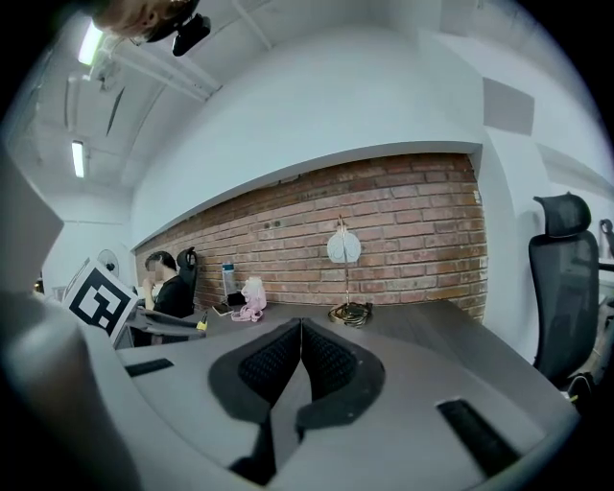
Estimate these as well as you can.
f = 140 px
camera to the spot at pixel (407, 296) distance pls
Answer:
around 54.9 cm
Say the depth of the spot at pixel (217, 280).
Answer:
around 98.0 cm
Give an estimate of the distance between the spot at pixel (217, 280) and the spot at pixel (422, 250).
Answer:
around 127.5 cm
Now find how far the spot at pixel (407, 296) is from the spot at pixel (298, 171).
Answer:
around 77.0 cm
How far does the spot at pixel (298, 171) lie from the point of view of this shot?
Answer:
around 64.9 cm
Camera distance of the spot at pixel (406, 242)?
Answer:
around 55.5 cm
